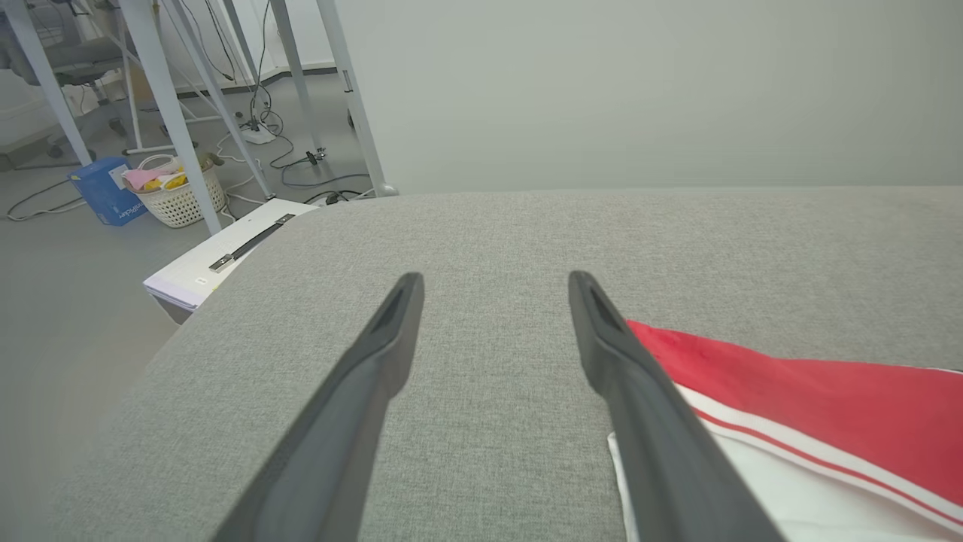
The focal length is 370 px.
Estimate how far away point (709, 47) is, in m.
0.495
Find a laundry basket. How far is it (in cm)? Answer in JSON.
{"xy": [171, 205], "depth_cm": 119.5}
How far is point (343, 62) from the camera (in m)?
0.595
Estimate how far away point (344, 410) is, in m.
0.064
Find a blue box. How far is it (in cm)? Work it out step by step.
Location: (115, 202)
Endpoints: (94, 162), (124, 224)
Size in pixels = √((124 − 94)² + (224 − 162)²) = 69 px
Real size ≈ 22.9 cm
Depth = focal length × real size / size in pixels = 370 × 22.9 / 69 = 122.8 cm
